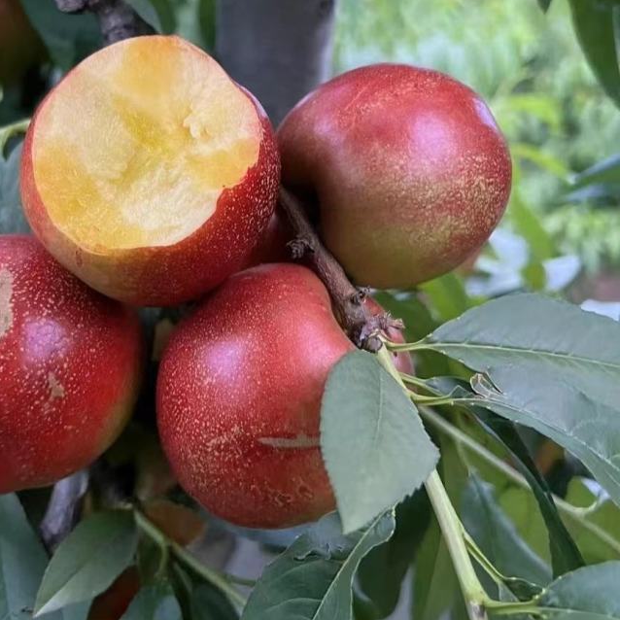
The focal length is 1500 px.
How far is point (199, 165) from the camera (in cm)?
36.9
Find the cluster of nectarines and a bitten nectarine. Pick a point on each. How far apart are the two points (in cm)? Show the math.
Cluster of nectarines: at (181, 239), depth ~ 35.5 cm
Bitten nectarine: at (150, 172), depth ~ 37.5 cm
Difference in the image plane ~ 1.8 cm
Depth difference = 37.5 - 35.5 = 2.0 cm
Distance = sqrt(difference in the image plane**2 + depth difference**2) = sqrt(1.8**2 + 2.0**2) = 2.7 cm
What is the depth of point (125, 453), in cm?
42.8
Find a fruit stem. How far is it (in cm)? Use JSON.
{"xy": [334, 279], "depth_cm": 38.0}
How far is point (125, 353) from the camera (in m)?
0.386
